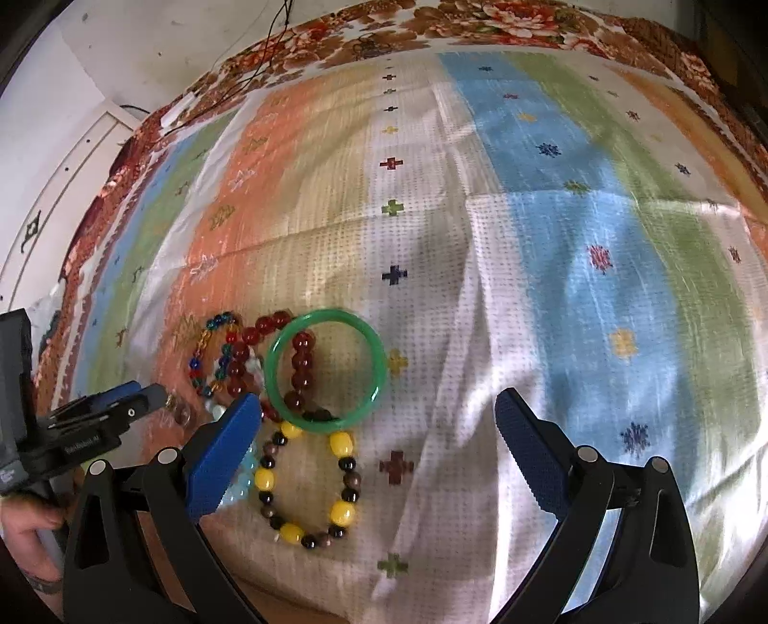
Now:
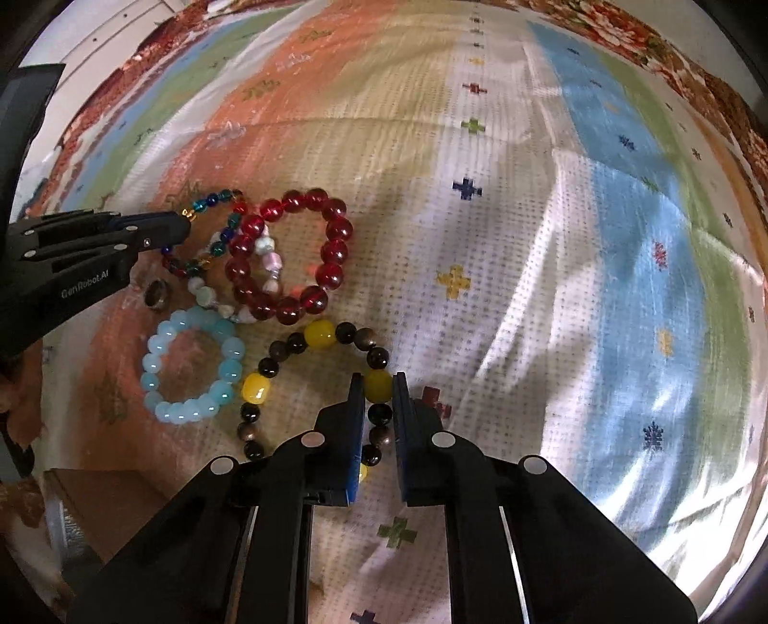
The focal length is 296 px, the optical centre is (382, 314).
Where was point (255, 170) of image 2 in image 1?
[233, 299]
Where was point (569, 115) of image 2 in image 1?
[484, 150]
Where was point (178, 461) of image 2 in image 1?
[224, 535]
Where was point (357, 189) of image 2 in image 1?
[309, 303]
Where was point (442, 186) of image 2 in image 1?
[373, 280]
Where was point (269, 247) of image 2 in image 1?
[255, 366]
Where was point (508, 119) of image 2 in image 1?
[423, 184]
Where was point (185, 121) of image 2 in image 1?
[169, 256]
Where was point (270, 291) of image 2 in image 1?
[264, 399]
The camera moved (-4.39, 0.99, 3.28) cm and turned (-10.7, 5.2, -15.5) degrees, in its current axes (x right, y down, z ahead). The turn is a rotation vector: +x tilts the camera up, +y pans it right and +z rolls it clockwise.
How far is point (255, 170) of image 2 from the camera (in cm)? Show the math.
Same point in image 1: (233, 299)
Lens distortion: too large to triangulate
Depth by eye ≈ 16.4 cm
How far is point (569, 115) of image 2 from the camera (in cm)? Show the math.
Same point in image 1: (484, 150)
Lens distortion: too large to triangulate
Depth by eye ≈ 16.3 cm
